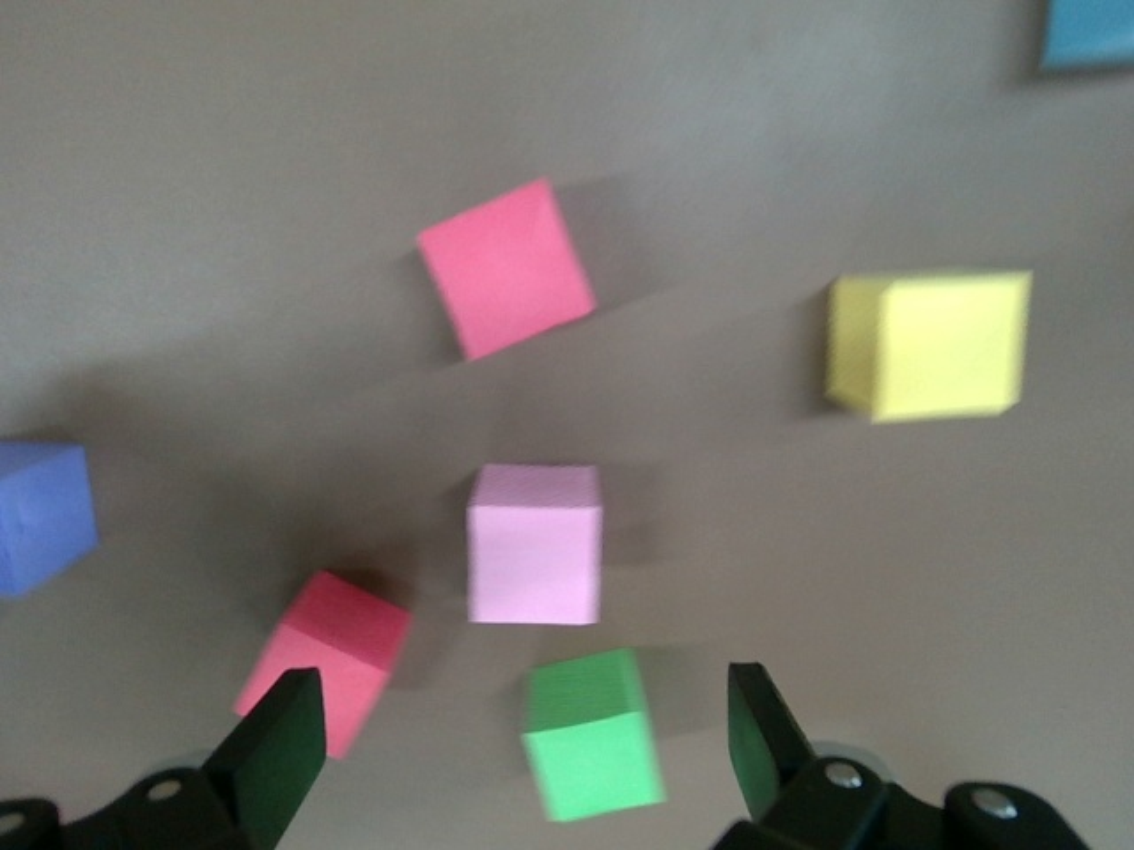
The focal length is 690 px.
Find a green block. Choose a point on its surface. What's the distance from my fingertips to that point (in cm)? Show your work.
Where the fingertips would meet: pixel (526, 677), depth: about 16.4 cm
Green block: pixel (589, 735), depth: about 35.7 cm
Forward = object depth - fingertip depth = 35.7 - 16.4 = 19.3 cm
Right of the fingertips: about 2.0 cm
Down from the fingertips: about 10.1 cm
Total distance = sqrt(forward^2 + right^2 + down^2) = sqrt(19.3^2 + 2.0^2 + 10.1^2) = 21.9 cm
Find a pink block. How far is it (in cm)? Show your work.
Pixel: (502, 261)
Edge pixels: (480, 205), (533, 335)
Apparent span = sqrt((533 - 480)^2 + (335 - 205)^2) = 140 px
True span: about 5.8 cm
Depth = focal length * true span / apparent span = 690 * 5.8 / 140 = 28.6 cm
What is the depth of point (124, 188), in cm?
33.7
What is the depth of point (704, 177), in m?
0.340
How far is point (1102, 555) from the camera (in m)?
0.400
